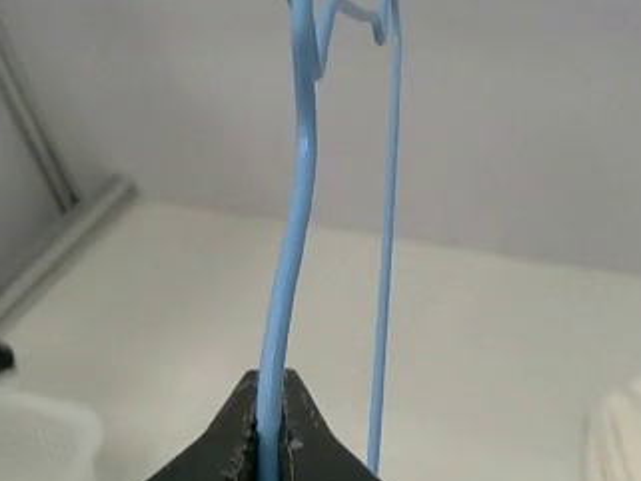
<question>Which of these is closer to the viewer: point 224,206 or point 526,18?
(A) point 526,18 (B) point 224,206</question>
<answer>(A) point 526,18</answer>
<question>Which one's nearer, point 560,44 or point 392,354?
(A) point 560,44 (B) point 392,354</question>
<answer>(A) point 560,44</answer>
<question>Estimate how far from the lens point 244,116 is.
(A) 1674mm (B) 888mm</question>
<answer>(B) 888mm</answer>
